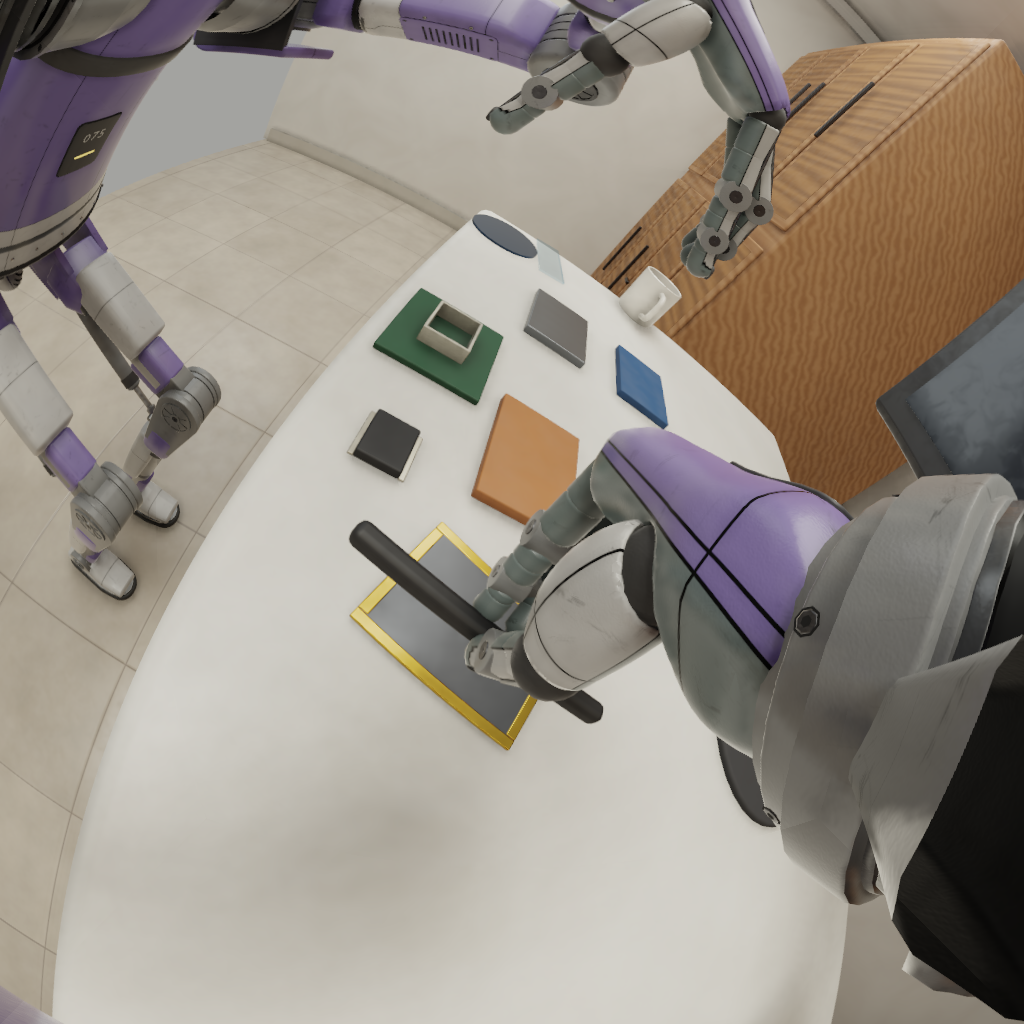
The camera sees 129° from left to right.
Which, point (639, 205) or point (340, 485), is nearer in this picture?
point (340, 485)

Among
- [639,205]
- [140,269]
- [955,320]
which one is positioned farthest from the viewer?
[639,205]

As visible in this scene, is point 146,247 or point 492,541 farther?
point 146,247

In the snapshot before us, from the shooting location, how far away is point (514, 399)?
425 mm

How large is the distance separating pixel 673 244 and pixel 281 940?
1990 mm

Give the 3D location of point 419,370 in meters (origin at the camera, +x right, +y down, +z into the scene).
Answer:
(-0.082, -0.126, 0.384)

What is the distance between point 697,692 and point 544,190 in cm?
276.7

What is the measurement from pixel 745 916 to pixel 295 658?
0.465 metres

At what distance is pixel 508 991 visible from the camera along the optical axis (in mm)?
165

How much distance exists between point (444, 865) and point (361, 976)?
0.285 ft

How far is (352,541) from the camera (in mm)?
166

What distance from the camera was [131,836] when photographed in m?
0.121

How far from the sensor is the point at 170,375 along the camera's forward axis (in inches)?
19.87

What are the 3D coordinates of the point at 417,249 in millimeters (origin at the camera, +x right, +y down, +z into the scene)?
(-479, -1331, 2000)

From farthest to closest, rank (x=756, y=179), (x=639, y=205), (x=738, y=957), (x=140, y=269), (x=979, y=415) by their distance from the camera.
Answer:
(x=639, y=205)
(x=140, y=269)
(x=979, y=415)
(x=738, y=957)
(x=756, y=179)

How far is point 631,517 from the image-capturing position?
4.00 inches

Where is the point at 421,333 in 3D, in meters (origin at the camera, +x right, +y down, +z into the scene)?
(-0.084, -0.165, 0.392)

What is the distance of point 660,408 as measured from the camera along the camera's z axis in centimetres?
61.0

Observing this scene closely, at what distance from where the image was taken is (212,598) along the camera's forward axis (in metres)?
0.209

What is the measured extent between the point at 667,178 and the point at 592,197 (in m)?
0.446

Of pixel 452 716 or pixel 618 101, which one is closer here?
pixel 452 716

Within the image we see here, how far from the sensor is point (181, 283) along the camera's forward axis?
1.129m

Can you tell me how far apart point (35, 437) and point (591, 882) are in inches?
27.44
